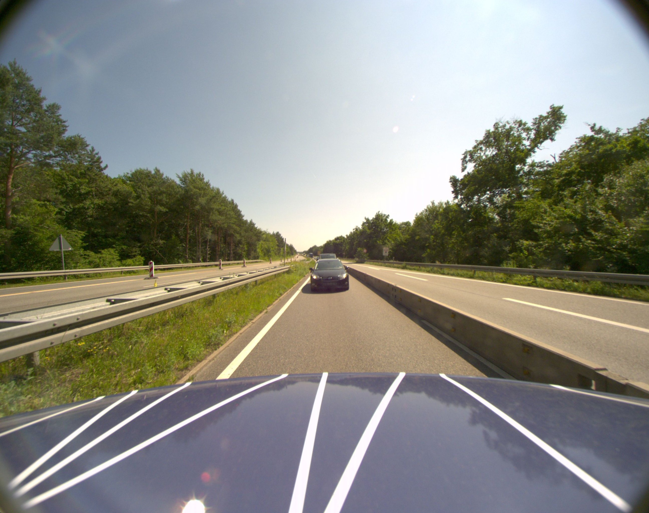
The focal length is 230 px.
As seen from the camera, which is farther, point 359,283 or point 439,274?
point 439,274

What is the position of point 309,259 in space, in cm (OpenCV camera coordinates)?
(-304, 9, 4165)

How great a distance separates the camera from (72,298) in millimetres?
8623

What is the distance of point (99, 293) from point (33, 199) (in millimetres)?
20495

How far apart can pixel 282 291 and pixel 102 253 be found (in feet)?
84.2

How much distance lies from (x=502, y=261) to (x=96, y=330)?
25.1 meters

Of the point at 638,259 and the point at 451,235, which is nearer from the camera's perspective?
the point at 638,259

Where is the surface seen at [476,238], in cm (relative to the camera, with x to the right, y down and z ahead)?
(2056, -276, 3099)

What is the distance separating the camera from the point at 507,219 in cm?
2669

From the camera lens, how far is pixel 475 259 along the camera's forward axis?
30.1 m

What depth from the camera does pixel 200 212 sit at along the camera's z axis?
39.1 meters

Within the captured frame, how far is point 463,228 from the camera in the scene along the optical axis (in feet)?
104

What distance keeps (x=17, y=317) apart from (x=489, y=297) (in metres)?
14.2

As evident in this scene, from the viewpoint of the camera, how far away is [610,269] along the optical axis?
9.58 meters

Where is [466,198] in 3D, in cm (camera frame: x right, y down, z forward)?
(1888, -816, 3056)

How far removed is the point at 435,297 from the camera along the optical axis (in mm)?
8964

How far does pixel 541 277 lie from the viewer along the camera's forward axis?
10.1 meters

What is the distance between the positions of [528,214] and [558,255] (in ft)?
25.4

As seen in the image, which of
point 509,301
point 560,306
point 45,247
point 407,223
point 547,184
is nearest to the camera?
point 560,306

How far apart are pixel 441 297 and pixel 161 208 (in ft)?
109

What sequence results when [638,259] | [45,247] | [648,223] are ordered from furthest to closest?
[45,247] > [648,223] > [638,259]

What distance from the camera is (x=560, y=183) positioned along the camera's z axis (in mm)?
16957

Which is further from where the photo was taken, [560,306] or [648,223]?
[648,223]
